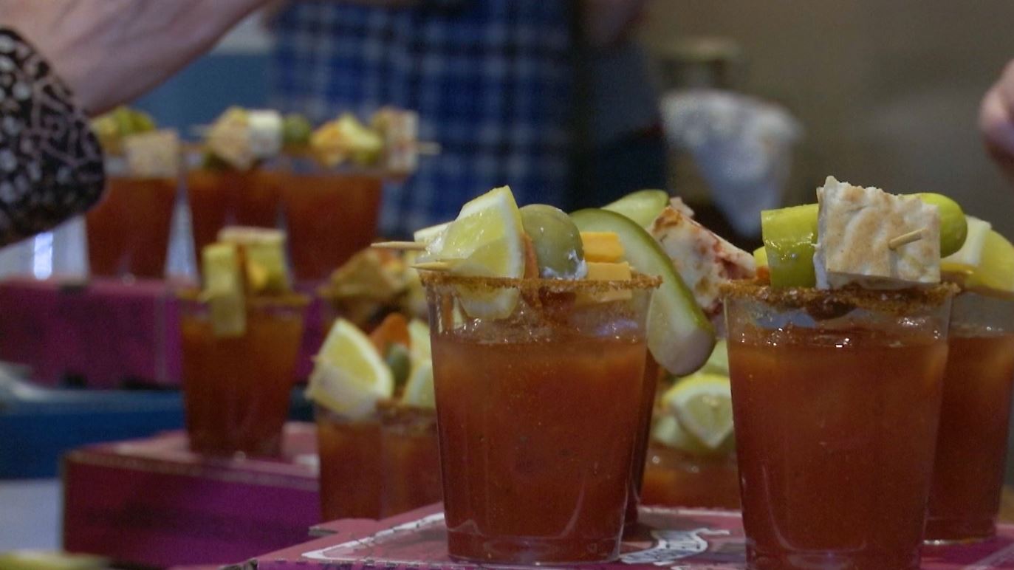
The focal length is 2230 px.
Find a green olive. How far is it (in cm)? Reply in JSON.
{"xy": [552, 241], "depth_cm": 69.9}
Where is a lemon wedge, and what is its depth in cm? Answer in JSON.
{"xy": [484, 250], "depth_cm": 68.6}
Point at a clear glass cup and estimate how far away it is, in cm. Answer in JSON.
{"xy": [538, 416], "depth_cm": 69.1}
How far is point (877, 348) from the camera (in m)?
0.674
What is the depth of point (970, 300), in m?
0.759
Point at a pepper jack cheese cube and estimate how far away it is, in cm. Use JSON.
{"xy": [871, 238], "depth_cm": 66.3}
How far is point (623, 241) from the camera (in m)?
0.734
